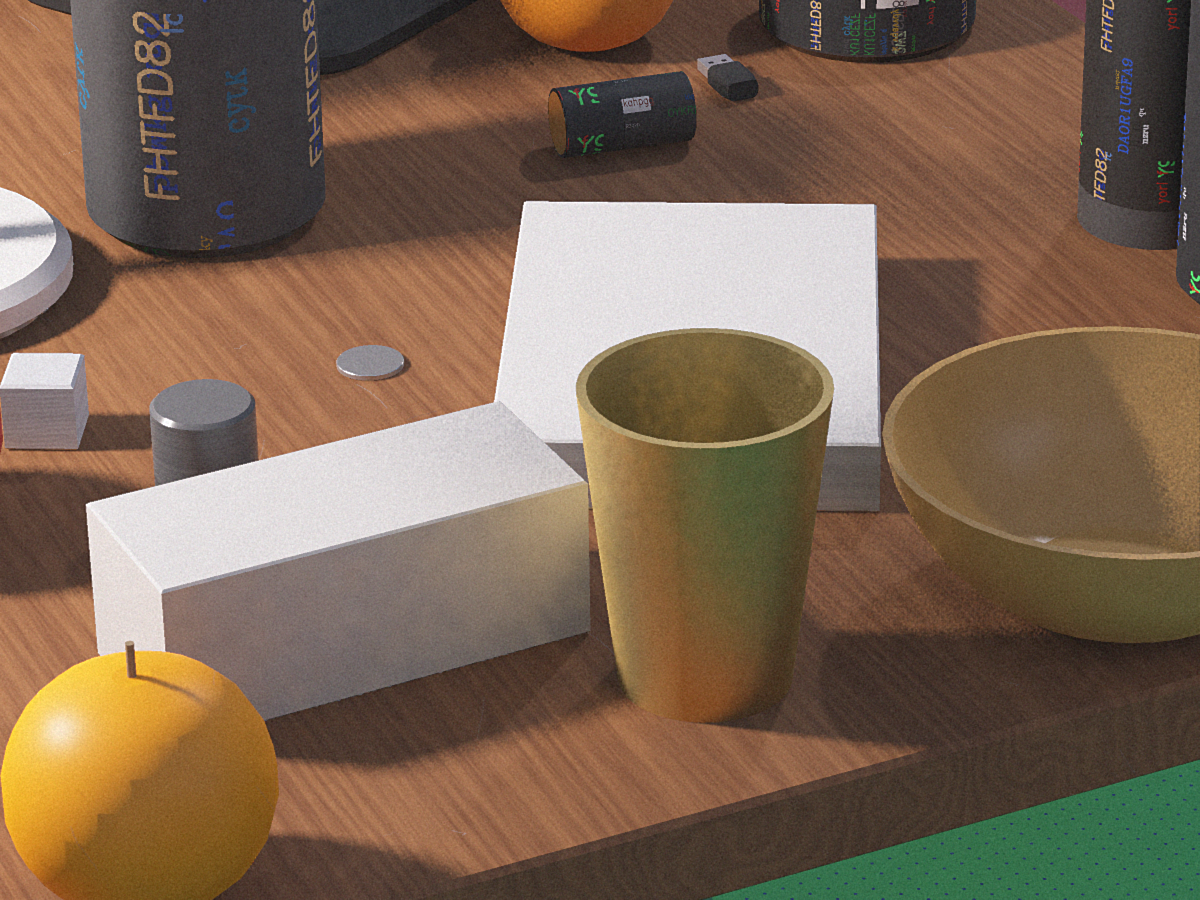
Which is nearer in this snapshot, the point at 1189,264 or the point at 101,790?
the point at 101,790

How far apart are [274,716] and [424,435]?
10.1 centimetres

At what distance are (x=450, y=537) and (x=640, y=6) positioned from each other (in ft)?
1.458

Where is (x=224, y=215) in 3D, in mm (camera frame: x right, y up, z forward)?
(-131, 82, 1507)

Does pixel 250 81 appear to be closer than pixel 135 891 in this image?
No

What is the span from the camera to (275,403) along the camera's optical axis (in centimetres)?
142.3

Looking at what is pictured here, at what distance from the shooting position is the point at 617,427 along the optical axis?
120.1 cm

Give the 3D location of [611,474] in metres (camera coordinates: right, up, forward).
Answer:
(0.003, -0.007, 1.210)

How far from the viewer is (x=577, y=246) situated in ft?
4.815

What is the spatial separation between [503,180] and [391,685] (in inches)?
13.87

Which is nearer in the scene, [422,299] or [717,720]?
[717,720]

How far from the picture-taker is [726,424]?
1262 millimetres

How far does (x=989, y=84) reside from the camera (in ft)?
5.393

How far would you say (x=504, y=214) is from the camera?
1.548 meters

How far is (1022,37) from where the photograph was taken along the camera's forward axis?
1.683m

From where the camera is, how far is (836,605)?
4.276 ft

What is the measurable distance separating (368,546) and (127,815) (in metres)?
0.147
